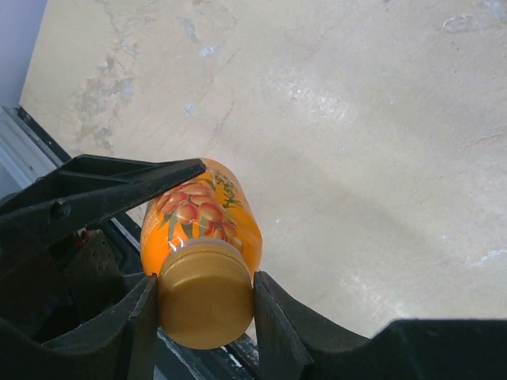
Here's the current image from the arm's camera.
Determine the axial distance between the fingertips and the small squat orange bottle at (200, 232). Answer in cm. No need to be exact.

2 cm

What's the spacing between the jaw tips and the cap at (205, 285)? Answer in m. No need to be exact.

0.02 m

